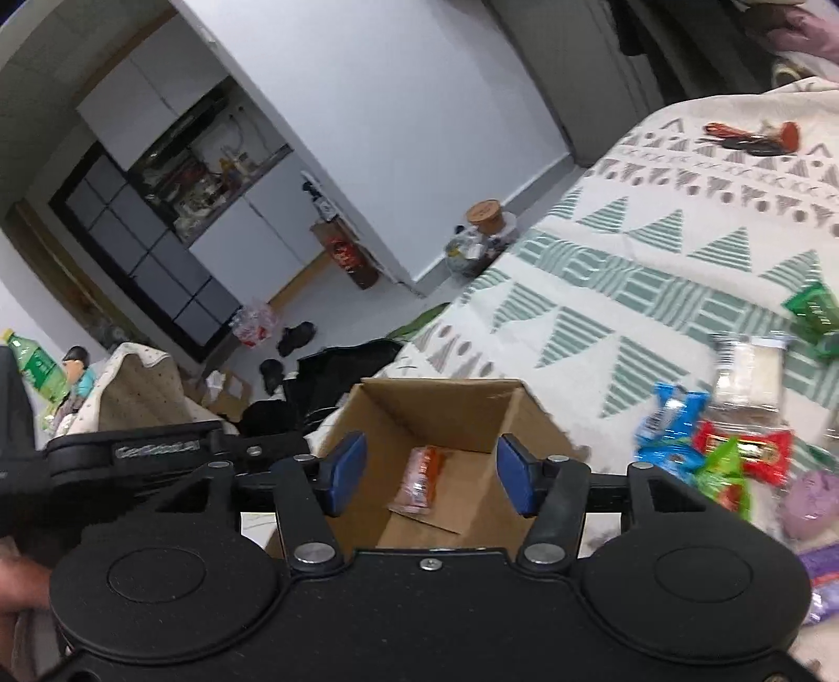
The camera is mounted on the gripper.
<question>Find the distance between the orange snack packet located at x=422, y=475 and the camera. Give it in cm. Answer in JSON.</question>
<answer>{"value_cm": 30.6}</answer>
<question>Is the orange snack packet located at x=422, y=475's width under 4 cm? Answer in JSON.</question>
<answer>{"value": true}</answer>
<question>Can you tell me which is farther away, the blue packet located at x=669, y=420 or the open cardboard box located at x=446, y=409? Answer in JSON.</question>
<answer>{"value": "open cardboard box"}</answer>
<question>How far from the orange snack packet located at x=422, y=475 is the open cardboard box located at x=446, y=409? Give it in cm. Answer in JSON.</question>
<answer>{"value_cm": 6.7}</answer>
